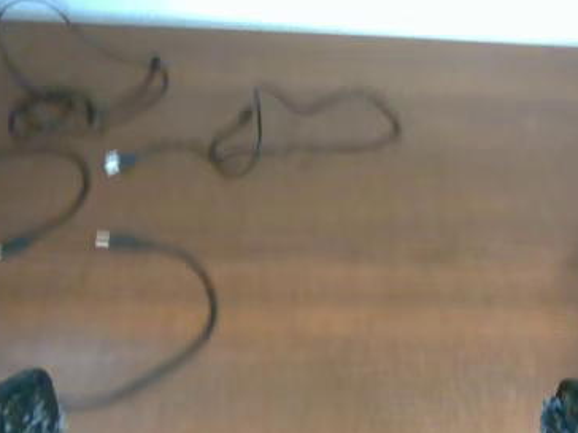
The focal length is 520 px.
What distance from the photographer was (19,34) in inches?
28.29

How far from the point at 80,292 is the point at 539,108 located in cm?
59.9

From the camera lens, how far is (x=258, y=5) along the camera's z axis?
74.6cm

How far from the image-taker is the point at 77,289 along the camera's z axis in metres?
0.466

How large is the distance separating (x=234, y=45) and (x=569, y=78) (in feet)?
1.590

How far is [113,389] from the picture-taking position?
409 millimetres

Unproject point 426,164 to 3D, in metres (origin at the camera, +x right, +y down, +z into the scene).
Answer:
(0.160, -0.061, 0.593)

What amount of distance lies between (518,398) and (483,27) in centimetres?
57.3

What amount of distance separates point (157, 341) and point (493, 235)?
34.6 centimetres

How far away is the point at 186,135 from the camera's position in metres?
0.603

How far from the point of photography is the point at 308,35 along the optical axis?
2.488 ft

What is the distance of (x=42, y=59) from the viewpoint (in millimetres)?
684

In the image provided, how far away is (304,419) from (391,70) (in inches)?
19.50

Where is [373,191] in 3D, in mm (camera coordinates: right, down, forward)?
(93, -28, 560)

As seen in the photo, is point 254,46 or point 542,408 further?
point 254,46

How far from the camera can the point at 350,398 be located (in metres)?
0.411

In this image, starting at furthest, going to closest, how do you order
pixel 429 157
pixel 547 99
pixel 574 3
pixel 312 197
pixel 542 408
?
pixel 574 3
pixel 547 99
pixel 429 157
pixel 312 197
pixel 542 408

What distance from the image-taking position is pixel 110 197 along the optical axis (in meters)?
0.537

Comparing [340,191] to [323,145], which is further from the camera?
[323,145]

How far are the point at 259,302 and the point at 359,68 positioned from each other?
39.3 centimetres

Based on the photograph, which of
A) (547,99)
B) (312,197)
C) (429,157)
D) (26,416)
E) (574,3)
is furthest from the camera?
(574,3)

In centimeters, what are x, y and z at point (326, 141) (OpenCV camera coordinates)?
(4.5, -8.8, 60.9)

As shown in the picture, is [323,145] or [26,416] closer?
[26,416]
